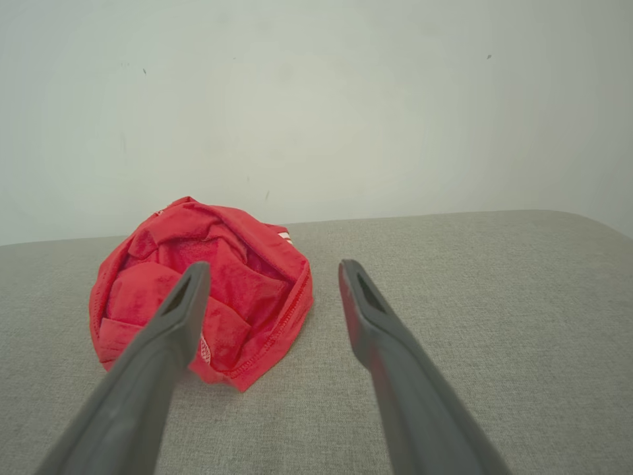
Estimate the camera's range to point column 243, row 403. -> around 21.0 centimetres
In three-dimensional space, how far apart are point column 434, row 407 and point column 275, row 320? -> around 20.4 centimetres
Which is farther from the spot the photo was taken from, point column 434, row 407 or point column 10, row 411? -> point column 10, row 411
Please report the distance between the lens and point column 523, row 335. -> around 25.5 centimetres
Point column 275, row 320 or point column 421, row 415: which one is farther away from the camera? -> point column 275, row 320
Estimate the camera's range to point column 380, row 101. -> around 59.3 centimetres
